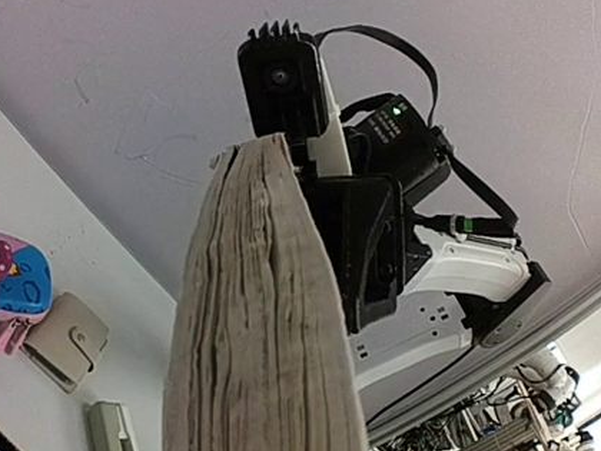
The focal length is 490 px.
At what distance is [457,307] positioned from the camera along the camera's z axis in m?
0.535

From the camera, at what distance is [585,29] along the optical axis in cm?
56.8

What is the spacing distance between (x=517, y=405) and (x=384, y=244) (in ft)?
11.362

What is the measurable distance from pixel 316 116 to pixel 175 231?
1.750 feet

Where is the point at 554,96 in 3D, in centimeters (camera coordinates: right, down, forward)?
(35.8, -18.1, 60.8)

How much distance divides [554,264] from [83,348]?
2.205ft

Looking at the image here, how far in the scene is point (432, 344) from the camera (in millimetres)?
535

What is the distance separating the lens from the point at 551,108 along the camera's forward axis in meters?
0.614

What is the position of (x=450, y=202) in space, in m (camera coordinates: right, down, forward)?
(0.209, -0.033, 0.660)

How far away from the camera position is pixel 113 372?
52.5 centimetres

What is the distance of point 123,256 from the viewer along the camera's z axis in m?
0.683

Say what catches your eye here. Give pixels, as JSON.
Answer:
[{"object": "page block", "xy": [259, 388]}]

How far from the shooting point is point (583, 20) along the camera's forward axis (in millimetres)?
564

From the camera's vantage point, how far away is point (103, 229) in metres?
0.682

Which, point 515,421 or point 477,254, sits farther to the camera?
point 515,421

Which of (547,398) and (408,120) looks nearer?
(408,120)

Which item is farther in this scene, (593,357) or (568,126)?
(593,357)

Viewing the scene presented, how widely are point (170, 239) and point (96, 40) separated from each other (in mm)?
322
